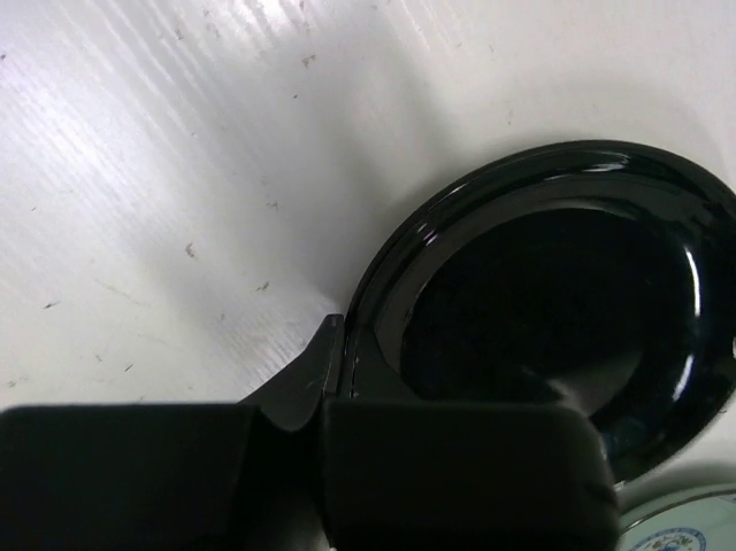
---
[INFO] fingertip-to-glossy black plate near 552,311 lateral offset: right by 7.7 cm
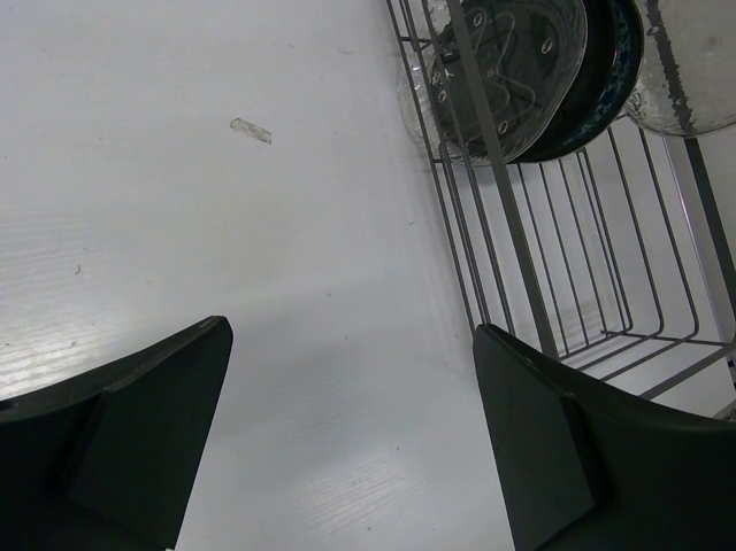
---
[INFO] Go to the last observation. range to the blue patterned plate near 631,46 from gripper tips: 31.6 cm
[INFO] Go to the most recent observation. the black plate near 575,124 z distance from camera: 32.9 cm
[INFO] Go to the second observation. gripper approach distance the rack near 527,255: 10.9 cm
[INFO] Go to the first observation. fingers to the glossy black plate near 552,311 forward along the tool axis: 2.0 cm
